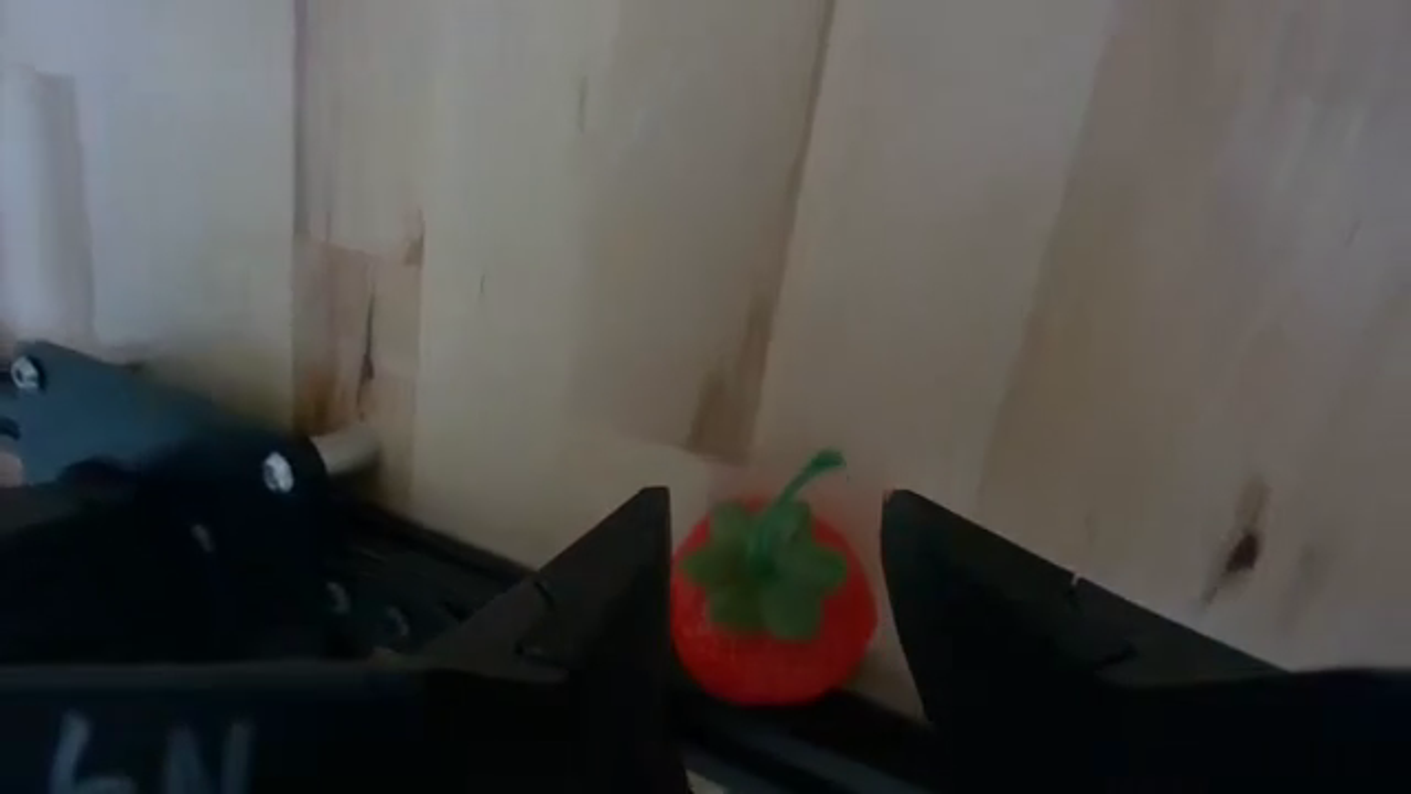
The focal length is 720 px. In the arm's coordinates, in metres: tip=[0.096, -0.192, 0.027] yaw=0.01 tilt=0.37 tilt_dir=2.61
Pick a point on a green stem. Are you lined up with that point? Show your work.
Green stem: pixel (770, 605)
Where the gripper would land: (818, 471)
Offset right in the picture ≈ -0.005 m
Offset up in the picture ≈ -0.023 m
Picture right, in the arm's axes = (cos(yaw), sin(yaw)) = (cos(0.01), sin(0.01)) = (1.000, 0.010)
Picture up, in the arm's axes = (-sin(yaw), cos(yaw)) = (-0.010, 1.000)
Move = offset right · picture right + offset up · picture up = -0.005 · (1.000, 0.010) + (-0.023) · (-0.010, 1.000) = (-0.005, -0.023) m
New position = tip + move = (0.096, -0.192) + (-0.005, -0.023) = (0.091, -0.215) m
Length of the move = √((-0.005)² + (-0.023)²) = 0.024 m
Lined up (within 0.02 m)? 0.024 ≥ 0.02, so no
